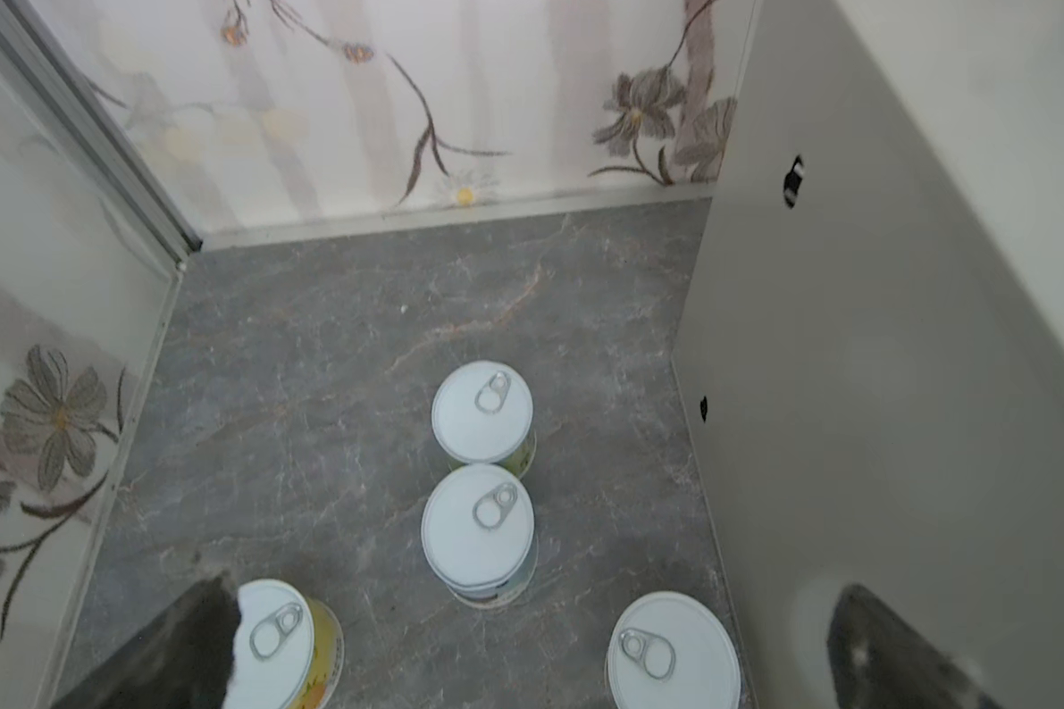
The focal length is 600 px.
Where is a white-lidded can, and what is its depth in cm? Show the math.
Position in the image: (673, 668)
Edge pixels: (611, 691), (739, 662)
Apparent size = sqrt((739 - 611)^2 + (691 - 662)^2) = 131 px
Physical size ≈ 7.5 cm
Distance = focal length * physical size / apparent size = 600 * 7.5 / 131 = 34.4 cm
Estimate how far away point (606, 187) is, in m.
0.68
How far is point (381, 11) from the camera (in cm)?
50.3
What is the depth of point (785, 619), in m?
0.32
